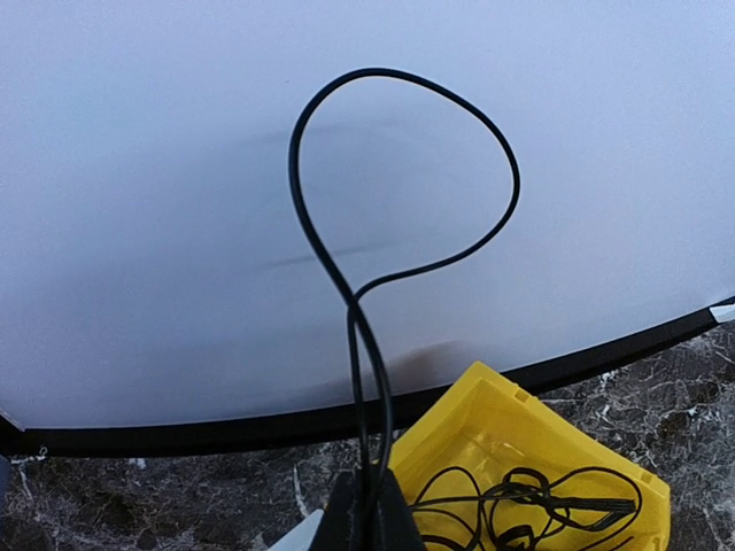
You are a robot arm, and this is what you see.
Operator: Give the depth of pixel column 161, row 435 relative to the camera. Use cm. Digits only.
Robot: 28.2
Operator: Of the two, pixel column 642, row 341 and pixel column 136, row 251, which one is farther back?
Robot: pixel column 642, row 341
Operator: Depth estimate for pixel column 148, row 209, please. Use cm. Digits only.
Robot: 16.4
Operator: Along the viewing direction, how far away is pixel column 100, row 129? Use cm. Digits only.
Robot: 13.3
Operator: What distance separates pixel column 604, row 186 from the camera? Use cm. Digits only.
Robot: 19.9
Operator: distance from camera to pixel column 309, row 178? Use cm. Digits only.
Robot: 17.0
